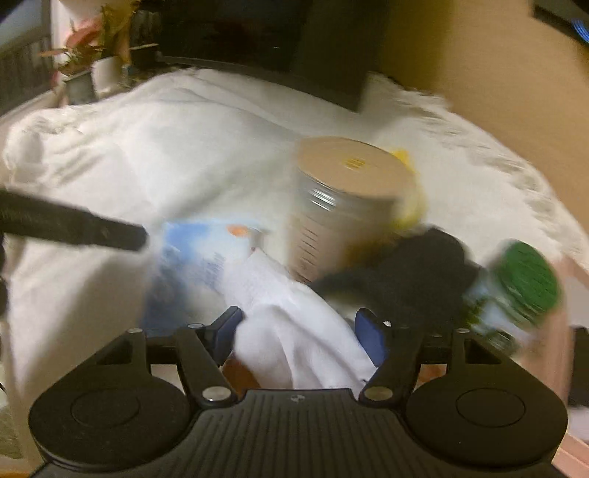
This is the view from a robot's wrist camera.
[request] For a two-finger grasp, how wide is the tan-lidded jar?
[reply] 6.5cm
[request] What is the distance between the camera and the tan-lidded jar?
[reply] 16.7cm
